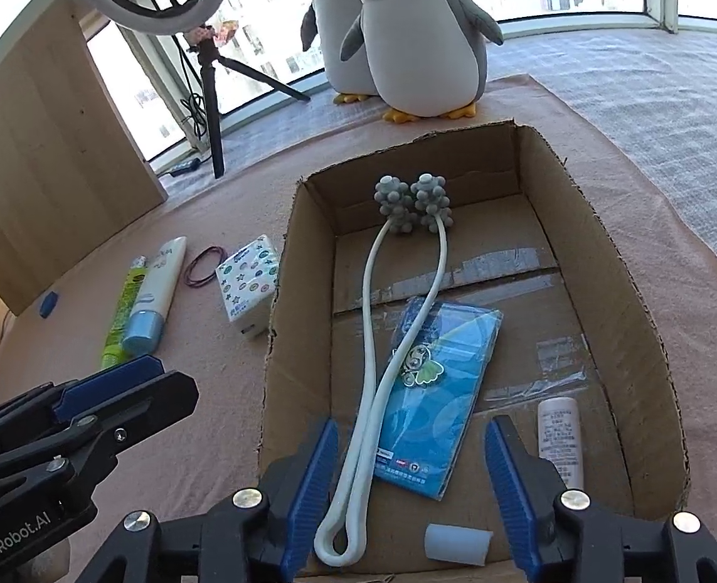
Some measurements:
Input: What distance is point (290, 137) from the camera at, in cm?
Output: Around 49.8 cm.
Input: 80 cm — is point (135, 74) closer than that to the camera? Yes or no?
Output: Yes.
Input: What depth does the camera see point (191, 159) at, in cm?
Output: Around 60.7 cm.
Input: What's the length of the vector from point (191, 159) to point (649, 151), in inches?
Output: Around 26.0 in.
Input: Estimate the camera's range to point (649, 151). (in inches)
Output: Around 10.5 in.
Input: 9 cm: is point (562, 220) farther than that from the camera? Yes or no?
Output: Yes.
